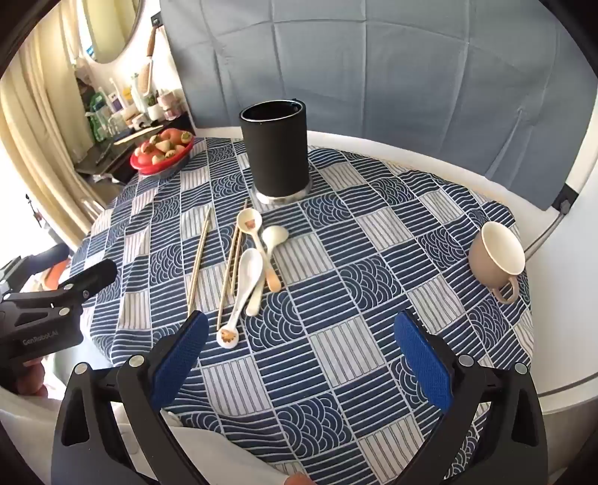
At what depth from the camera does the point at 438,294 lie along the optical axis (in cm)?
28.7

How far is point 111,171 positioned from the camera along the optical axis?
0.475 meters

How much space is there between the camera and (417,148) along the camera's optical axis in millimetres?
468

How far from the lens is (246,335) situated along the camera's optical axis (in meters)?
0.278

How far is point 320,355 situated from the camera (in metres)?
0.258

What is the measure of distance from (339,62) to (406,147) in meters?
0.259

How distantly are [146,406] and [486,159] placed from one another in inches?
25.79

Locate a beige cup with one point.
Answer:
(497, 257)

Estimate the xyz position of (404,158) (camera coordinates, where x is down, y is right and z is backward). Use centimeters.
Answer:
(-21.5, 25.5, -48.2)

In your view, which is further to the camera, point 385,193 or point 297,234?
point 385,193

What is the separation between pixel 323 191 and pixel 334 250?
135 millimetres

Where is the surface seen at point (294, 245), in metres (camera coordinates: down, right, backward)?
(-0.004, -0.006, -0.356)

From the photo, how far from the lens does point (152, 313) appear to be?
0.983ft

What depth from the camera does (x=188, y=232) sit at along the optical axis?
39.0 cm

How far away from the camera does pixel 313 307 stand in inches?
11.66

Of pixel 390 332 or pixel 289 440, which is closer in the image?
pixel 289 440

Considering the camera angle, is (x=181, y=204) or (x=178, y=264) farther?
(x=181, y=204)

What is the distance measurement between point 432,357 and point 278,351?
0.743 feet
